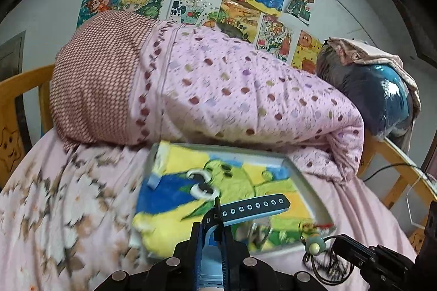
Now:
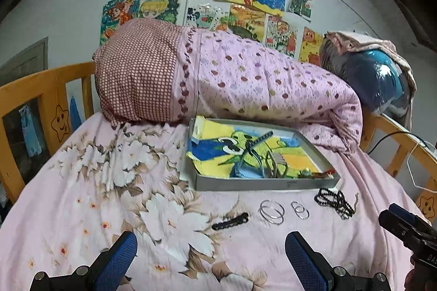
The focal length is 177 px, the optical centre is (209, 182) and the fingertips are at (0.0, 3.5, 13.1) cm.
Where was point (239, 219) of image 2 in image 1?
out of view
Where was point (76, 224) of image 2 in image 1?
out of view
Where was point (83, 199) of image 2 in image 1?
[24, 268]
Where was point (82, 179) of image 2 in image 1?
[22, 238]
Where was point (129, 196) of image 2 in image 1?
[67, 276]
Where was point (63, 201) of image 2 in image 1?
[7, 266]
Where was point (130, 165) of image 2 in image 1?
[74, 218]
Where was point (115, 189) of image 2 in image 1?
[54, 258]
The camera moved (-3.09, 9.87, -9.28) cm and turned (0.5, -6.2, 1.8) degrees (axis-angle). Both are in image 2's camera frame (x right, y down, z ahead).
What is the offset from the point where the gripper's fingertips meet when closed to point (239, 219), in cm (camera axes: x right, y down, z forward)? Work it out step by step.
In image 1: out of view, so can't triangulate
Estimated depth: about 25.9 cm
Right of the camera: about 4.6 cm
Down from the camera: about 5.6 cm
Offset = (right, down, depth) - fingertips = (4.6, 5.6, 25.9) - (0.0, 3.5, 13.1) = (4.6, 2.1, 12.8) cm
Between the fingers? no
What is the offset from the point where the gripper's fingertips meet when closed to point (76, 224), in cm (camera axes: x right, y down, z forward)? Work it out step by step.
In image 1: out of view, so can't triangulate
Estimated depth: about 19.4 cm
Right of the camera: about -19.0 cm
Down from the camera: about 5.9 cm
Offset = (right, down, depth) - fingertips = (-19.0, 5.9, 19.4) - (0.0, 3.5, 13.1) = (-19.0, 2.4, 6.3) cm
Between the fingers? no
